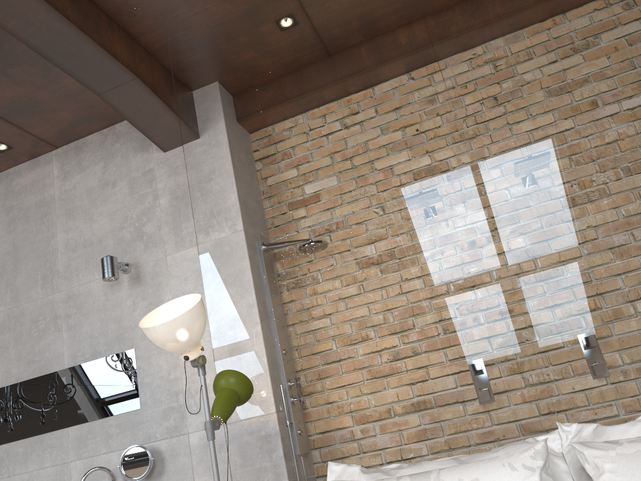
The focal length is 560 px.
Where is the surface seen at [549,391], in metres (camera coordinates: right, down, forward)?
(0.89, 0.58, 2.15)

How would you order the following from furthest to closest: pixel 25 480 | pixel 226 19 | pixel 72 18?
pixel 25 480 → pixel 226 19 → pixel 72 18

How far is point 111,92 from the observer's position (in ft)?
10.8

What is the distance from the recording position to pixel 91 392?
3579 mm

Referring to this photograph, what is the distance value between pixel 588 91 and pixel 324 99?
1.21 meters

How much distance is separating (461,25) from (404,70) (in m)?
0.34

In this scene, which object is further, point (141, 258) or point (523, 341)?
point (141, 258)

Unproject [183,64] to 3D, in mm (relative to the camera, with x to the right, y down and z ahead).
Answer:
(-789, -1012, 3187)

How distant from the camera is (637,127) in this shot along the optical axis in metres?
2.29

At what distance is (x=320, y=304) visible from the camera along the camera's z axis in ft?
8.37

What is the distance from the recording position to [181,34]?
3.25 m

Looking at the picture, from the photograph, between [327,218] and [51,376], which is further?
[51,376]

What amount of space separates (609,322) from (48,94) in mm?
3502

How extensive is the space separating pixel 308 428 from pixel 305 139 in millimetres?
1381

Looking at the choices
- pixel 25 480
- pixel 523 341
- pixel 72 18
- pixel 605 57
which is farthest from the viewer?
pixel 25 480

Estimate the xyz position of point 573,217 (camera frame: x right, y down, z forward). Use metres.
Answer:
(1.04, -0.10, 2.28)

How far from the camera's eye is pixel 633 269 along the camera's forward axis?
2163 mm

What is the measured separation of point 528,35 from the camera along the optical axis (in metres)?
2.54

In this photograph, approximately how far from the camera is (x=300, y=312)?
8.44 ft

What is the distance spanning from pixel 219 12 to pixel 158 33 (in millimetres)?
427

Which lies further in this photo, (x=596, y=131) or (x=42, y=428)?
(x=42, y=428)

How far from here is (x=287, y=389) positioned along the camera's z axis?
2502 millimetres

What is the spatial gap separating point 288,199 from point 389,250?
583mm
